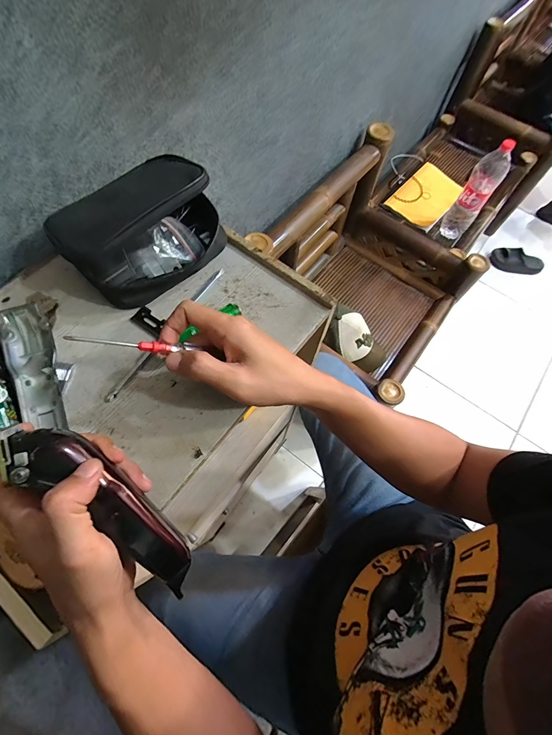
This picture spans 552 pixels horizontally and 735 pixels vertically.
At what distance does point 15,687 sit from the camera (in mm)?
460

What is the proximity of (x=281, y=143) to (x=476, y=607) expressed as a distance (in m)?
0.785

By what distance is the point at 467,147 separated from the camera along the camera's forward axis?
1383 millimetres

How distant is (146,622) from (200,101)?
0.630 meters

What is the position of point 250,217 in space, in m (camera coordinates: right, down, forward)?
(-0.057, -0.338, 0.735)

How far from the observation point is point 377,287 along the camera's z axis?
1.124 metres

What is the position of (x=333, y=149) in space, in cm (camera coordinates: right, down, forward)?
(15.1, -57.7, 86.3)

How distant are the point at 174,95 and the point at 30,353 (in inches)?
15.02

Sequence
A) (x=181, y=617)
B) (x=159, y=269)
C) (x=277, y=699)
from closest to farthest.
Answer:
1. (x=159, y=269)
2. (x=277, y=699)
3. (x=181, y=617)

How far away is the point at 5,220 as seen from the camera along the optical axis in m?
0.361

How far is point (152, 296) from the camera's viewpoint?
0.357m

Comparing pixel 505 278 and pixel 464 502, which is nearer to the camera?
pixel 464 502

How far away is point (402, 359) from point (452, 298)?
0.286 meters

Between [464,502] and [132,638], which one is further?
[464,502]

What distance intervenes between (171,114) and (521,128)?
1541mm

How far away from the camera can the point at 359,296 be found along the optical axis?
112.0 cm

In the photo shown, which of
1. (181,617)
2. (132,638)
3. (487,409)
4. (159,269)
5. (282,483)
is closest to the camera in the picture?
(132,638)

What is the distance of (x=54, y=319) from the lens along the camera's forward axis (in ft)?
1.167

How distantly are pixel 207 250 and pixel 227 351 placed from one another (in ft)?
0.491

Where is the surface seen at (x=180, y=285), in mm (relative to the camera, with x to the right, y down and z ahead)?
(-111, -95, 379)

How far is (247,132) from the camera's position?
0.582m

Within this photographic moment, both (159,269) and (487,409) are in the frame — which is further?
(487,409)

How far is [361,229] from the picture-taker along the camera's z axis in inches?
46.26
